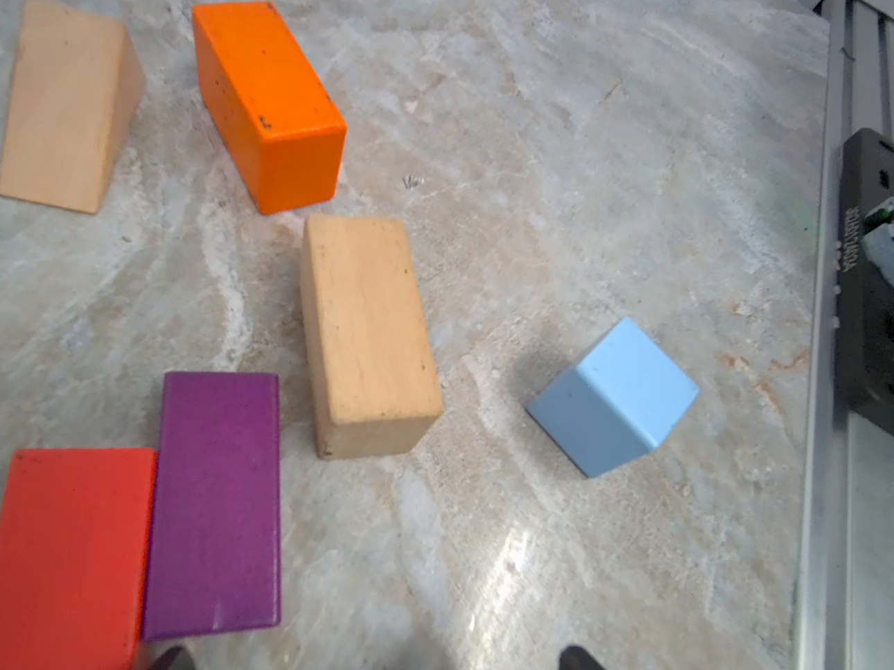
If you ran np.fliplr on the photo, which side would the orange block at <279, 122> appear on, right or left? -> right
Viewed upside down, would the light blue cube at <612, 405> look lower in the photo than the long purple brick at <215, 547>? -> yes
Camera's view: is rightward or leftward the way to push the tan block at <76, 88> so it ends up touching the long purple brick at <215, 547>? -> rightward
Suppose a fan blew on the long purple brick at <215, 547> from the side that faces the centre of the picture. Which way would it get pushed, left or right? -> left
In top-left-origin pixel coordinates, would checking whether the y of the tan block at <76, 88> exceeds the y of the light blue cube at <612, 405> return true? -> no
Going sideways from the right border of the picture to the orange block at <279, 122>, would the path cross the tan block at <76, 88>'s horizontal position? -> no
